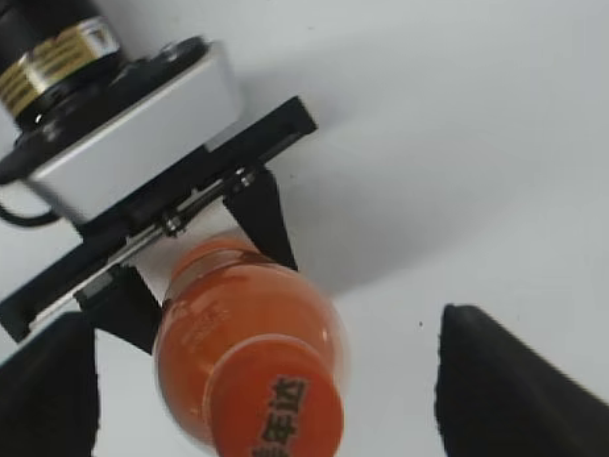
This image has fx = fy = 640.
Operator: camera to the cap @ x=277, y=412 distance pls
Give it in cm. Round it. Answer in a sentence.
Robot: The distance from the camera to the cap @ x=277, y=412 is 13 centimetres.
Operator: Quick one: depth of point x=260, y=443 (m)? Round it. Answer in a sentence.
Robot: The depth of point x=260, y=443 is 0.13 metres.
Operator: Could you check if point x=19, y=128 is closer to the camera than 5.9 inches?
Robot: No.
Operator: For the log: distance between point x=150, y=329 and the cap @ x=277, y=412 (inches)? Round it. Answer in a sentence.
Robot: Point x=150, y=329 and the cap @ x=277, y=412 are 6 inches apart.
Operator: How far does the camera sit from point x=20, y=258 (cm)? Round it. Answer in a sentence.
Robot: Seen from the camera, point x=20, y=258 lies at a depth of 35 centimetres.
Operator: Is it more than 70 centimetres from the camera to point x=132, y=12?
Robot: No.
